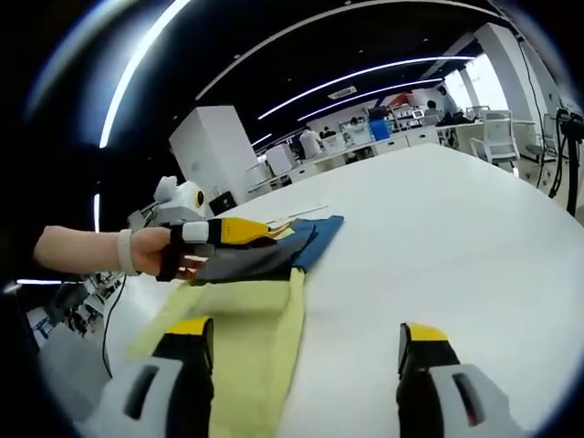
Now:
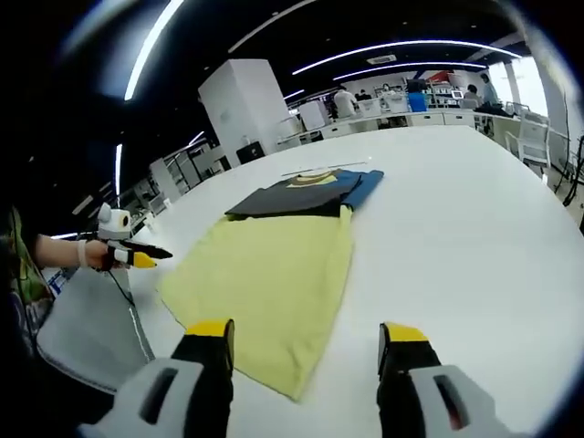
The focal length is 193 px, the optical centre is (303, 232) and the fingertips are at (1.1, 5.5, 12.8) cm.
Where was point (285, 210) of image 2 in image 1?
[240, 274]
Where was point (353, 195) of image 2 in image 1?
[306, 253]
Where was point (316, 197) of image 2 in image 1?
[269, 258]
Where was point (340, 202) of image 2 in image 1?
[291, 264]
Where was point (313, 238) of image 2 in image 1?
[265, 306]
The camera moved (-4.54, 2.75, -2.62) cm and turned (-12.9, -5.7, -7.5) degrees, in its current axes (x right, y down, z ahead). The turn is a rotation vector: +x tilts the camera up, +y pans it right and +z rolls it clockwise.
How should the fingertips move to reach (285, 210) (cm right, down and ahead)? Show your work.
Same point in image 1: (240, 274)
Lens distortion: too large to triangulate
Depth by eye ≈ 33.8 cm
Right of the camera = (x - centre x) × depth / focal length = (285 - 303) × 33.8 / 193 = -3.2 cm
Down from the camera = (y - centre y) × depth / focal length = (210 - 232) × 33.8 / 193 = -3.9 cm
From the fingertips = (right, down, depth) - fingertips = (-3.2, -3.9, 33.8) - (1.1, 5.5, 12.8) = (-4.3, -9.4, 21.0) cm
If I closed now, would that point be between the fingertips? no
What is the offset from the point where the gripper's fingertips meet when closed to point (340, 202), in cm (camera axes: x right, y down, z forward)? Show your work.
Same point in image 1: (291, 264)
Lens distortion: small
Corrected for the turn = (291, 264) rotated by (12.9, 5.7, 7.5) degrees = (309, 220)
Parallax in x = 309 - 340 = -31 px
Pixels from centre = 309 - 303 = 6 px
Depth = (focal length × move right - pixels from centre × move ahead) / parallax = (193 × (-4.54) - 6 × (-2.62)) / (-31) = (-876.22 - (-15.72)) / (-31) = -860.5 / (-31) = 27.8 cm
Right of the camera ≈ 5.5 cm
Down from the camera ≈ -4.4 cm
From the fingertips = (right, down, depth) - fingertips = (5.5, -4.4, 27.8) - (1.1, 5.5, 12.8) = (4.4, -9.9, 15.0) cm
If I closed now, would that point be between the fingertips? no
